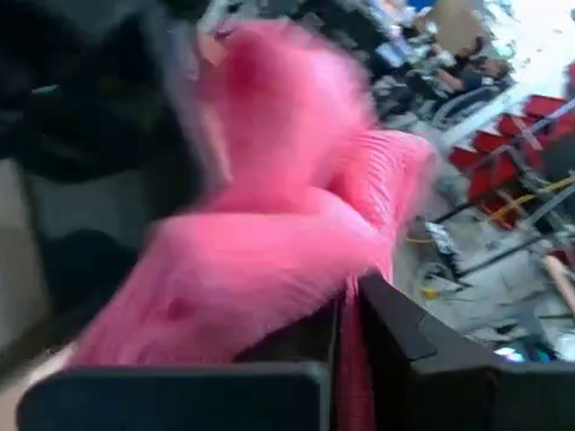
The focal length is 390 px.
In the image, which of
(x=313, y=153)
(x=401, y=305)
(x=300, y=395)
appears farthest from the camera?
(x=313, y=153)

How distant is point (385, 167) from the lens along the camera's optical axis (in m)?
0.100

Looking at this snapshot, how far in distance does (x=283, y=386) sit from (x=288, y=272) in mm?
50

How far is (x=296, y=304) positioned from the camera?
0.080m

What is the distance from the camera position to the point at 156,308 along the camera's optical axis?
0.085 metres

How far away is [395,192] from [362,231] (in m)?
0.016

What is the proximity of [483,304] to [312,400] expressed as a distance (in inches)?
125.31

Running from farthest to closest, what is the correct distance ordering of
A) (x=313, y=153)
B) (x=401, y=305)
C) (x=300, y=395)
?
(x=313, y=153), (x=401, y=305), (x=300, y=395)

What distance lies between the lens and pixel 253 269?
82mm

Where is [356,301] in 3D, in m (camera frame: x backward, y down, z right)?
(-0.085, 0.019, 0.015)

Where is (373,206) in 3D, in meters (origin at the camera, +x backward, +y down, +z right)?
(-0.096, -0.002, 0.021)

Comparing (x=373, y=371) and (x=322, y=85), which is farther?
(x=322, y=85)

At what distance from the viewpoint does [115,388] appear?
3.4 centimetres

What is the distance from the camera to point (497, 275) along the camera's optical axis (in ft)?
9.062

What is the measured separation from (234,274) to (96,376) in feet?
0.157

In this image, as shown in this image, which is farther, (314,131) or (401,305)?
(314,131)

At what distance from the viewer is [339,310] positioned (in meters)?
0.078

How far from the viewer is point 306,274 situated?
0.084m

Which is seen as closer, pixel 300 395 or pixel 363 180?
pixel 300 395

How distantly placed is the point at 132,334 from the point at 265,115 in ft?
0.207

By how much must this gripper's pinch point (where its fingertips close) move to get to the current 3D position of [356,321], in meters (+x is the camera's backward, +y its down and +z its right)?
(0.023, 0.005, -0.002)

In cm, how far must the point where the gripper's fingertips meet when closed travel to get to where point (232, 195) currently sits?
4.0

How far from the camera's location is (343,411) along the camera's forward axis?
0.251 feet

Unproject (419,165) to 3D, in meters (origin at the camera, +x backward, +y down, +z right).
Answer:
(-0.105, -0.014, 0.036)

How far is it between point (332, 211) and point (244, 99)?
0.042 metres
